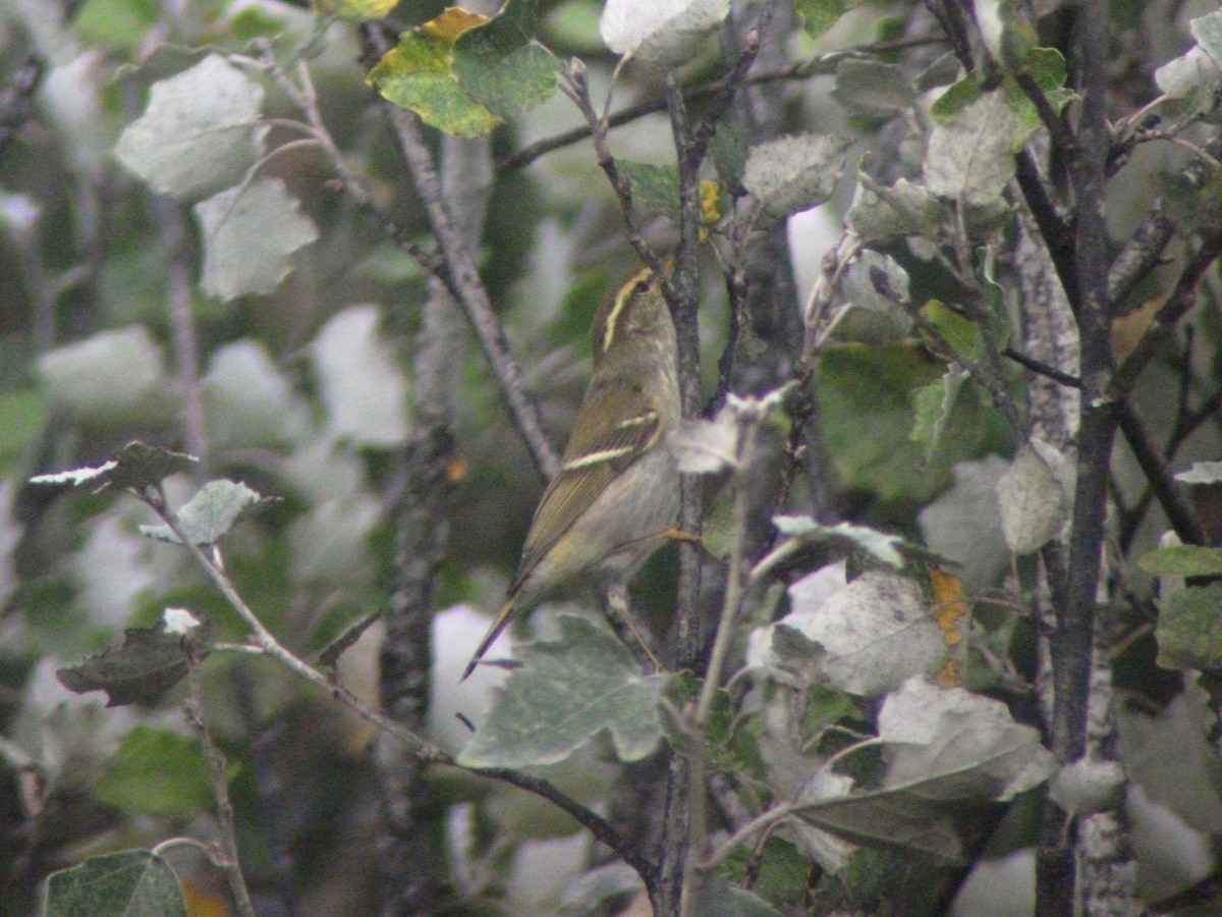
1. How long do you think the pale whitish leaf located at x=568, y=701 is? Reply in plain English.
Tip to tip, the pale whitish leaf located at x=568, y=701 measures about 1.8 inches.
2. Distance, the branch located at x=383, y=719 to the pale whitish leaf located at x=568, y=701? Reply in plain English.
From the branch located at x=383, y=719 to the pale whitish leaf located at x=568, y=701 it is 2.4 inches.
